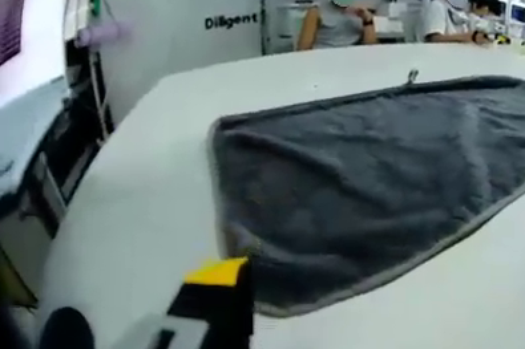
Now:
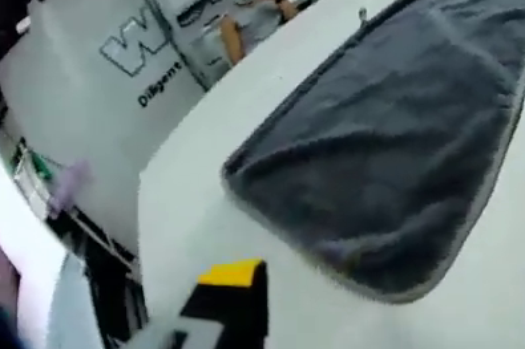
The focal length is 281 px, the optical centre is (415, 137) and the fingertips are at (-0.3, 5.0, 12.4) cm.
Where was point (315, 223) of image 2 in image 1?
[245, 208]
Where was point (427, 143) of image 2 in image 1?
[371, 210]
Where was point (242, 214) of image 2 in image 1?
[205, 164]
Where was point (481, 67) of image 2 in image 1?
[470, 175]
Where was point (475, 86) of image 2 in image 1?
[447, 188]
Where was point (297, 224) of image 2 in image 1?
[232, 199]
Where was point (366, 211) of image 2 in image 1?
[285, 227]
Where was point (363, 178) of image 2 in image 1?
[303, 201]
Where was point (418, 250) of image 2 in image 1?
[295, 281]
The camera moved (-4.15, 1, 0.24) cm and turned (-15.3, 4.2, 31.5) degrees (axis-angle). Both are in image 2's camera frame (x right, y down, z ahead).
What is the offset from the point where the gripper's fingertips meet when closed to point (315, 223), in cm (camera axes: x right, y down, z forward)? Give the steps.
Match in image 1: (245, 208)
Lens distortion: too large to triangulate
Depth by eye ≈ 21.4 cm
Right of the camera ≈ -8.3 cm
Down from the camera ≈ 7.1 cm
From the fingertips = (right, down, depth) - fingertips = (-8.3, 7.1, 21.4) - (-0.3, 5.0, 12.4) = (-8.0, 2.1, 9.0) cm
Between the fingers? no
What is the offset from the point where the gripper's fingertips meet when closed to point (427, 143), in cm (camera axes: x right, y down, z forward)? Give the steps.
Match in image 1: (371, 210)
Lens distortion: small
Corrected for the turn = (371, 210) rotated by (15.3, -4.2, -31.5) degrees = (376, 154)
Parallax in x = 376 - 427 = -51 px
Pixels from centre = 376 - 415 = -39 px
Depth = (focal length * move right - pixels from centre * move ahead) / parallax = (281 * (-4.15) - (-39) * 0.24) / (-51) = (-1166.15 - (-9.36)) / (-51) = -1156.79 / (-51) = 22.7 cm
Right of the camera = (x - centre x) * depth / focal length = (427 - 415) * 22.7 / 281 = 1.0 cm
Down from the camera = (y - centre y) * depth / focal length = (143 - 137) * 22.7 / 281 = 0.5 cm
From the fingertips = (right, down, depth) - fingertips = (1.0, 0.5, 22.7) - (-0.3, 5.0, 12.4) = (1.3, -4.5, 10.3) cm
Between the fingers? no
